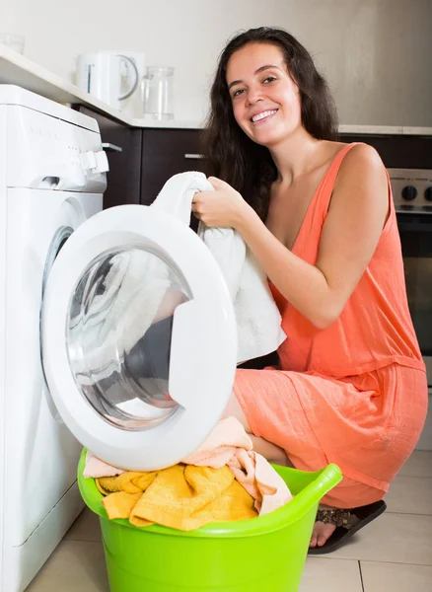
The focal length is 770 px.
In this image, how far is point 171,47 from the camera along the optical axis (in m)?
2.77

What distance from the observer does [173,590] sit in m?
1.26

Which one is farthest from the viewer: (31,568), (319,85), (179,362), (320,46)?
(320,46)

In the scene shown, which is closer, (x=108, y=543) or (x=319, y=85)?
(x=108, y=543)

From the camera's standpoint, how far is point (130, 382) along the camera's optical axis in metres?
1.43

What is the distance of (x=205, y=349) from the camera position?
1.17m

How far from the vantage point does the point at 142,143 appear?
2.38 meters

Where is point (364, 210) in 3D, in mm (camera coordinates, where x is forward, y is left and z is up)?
(1560, -301, 173)

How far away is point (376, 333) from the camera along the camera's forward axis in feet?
5.46

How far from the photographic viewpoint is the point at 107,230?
49.8 inches

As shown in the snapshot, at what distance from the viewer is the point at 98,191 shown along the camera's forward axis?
71.2 inches

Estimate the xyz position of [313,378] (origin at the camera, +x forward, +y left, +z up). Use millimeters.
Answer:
(1611, -204, -173)

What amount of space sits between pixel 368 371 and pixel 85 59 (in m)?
1.50

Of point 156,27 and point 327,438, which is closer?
point 327,438

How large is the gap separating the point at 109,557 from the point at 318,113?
3.44 feet

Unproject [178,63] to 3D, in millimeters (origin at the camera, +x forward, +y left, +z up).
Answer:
(2771, 137, 837)

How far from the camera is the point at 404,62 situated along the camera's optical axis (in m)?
2.71

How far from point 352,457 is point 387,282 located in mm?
381

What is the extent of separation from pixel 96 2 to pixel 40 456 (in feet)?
6.15

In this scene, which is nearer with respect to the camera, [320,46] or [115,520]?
[115,520]

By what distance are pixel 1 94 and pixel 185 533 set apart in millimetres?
778

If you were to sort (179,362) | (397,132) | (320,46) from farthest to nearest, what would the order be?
(320,46)
(397,132)
(179,362)

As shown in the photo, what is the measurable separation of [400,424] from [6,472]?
31.7 inches
